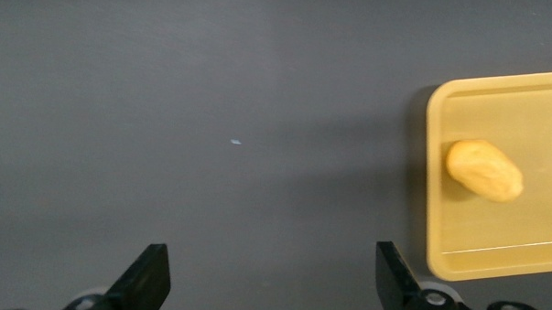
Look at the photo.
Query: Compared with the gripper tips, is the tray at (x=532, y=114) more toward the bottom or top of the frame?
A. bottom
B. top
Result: B.
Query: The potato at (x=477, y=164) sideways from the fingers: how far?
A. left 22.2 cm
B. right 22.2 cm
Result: B.
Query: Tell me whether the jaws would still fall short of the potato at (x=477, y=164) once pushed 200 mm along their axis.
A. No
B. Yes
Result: B.
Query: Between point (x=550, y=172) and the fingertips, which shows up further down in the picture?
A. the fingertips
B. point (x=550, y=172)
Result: A.
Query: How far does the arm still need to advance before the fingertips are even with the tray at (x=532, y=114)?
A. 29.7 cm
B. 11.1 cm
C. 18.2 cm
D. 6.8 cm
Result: A.
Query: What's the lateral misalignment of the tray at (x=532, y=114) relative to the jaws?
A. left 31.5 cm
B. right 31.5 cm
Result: B.
